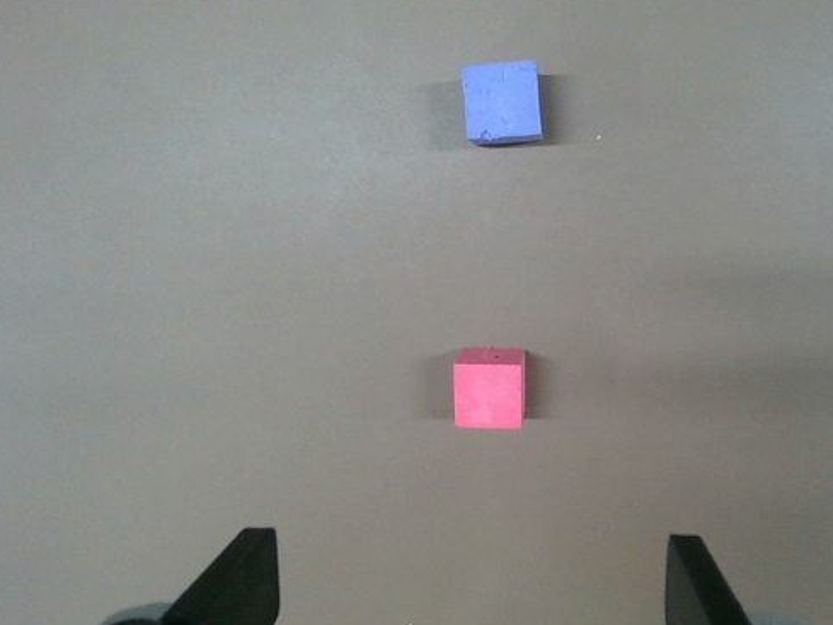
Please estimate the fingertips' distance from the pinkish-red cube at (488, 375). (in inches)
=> ~16 inches
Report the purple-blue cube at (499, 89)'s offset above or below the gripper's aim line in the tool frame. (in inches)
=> 9 inches up
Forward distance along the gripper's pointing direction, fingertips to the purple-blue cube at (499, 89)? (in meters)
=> ~0.39 meters
